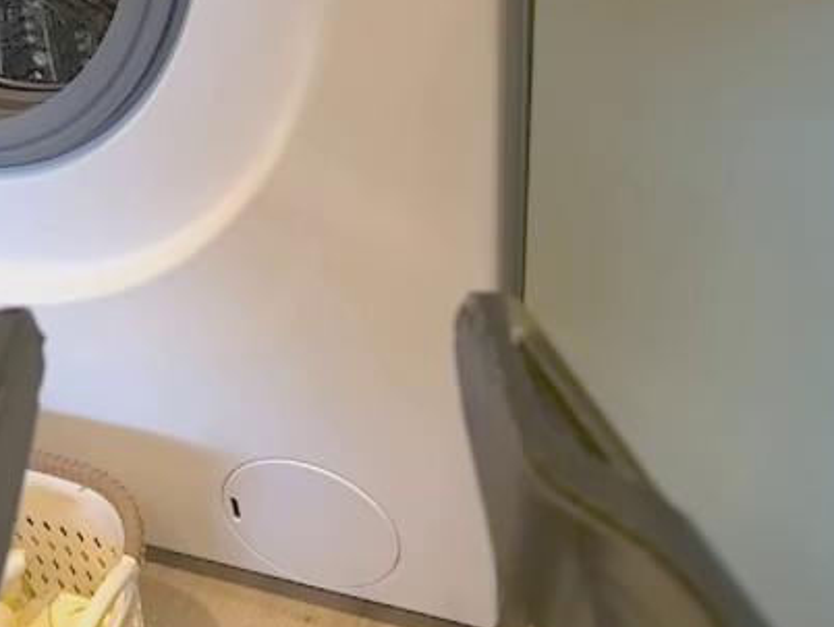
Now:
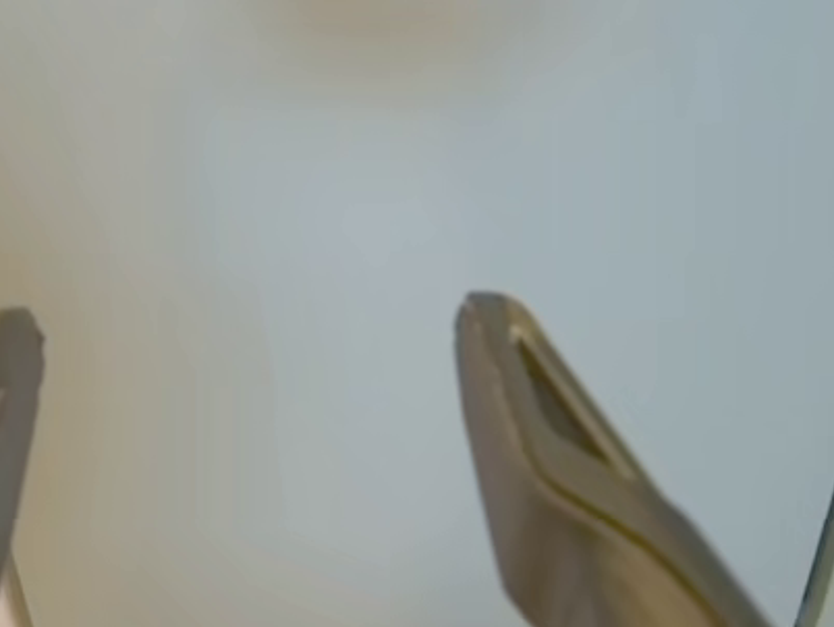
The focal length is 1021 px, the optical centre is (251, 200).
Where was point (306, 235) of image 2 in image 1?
out of view
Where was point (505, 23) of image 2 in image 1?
out of view
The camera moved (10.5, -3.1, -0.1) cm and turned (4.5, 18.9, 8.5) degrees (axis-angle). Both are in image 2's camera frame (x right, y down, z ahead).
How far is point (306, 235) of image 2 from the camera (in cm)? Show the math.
Match in image 1: out of view, so can't triangulate
Depth ≈ 41.9 cm
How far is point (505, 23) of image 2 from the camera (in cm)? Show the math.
Match in image 1: out of view, so can't triangulate
Depth ≈ 37.4 cm
